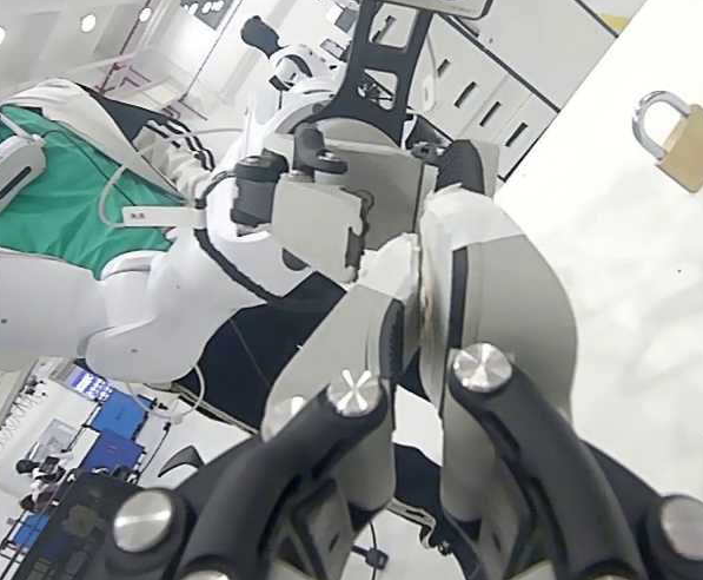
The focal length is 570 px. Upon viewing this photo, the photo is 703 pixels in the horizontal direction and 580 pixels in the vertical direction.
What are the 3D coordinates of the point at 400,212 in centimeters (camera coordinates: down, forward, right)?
(-3.2, 22.6, 2.1)

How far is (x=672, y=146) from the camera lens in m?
0.325

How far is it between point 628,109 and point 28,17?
613.6 cm

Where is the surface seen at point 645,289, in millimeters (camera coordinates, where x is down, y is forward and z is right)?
(-1, 333, 181)

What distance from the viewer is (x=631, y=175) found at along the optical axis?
15.79 inches

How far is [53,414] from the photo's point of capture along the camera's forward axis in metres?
4.620

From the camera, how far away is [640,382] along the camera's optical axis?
0.304m

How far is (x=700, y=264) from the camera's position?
303 mm

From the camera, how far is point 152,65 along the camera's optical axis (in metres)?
6.302

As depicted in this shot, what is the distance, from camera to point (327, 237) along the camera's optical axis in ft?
0.679

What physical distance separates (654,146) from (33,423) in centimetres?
514.9

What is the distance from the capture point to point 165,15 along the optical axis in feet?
20.032

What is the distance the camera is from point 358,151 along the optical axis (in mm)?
218

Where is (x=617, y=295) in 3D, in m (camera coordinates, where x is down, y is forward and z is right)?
(0.003, 0.354, 0.173)
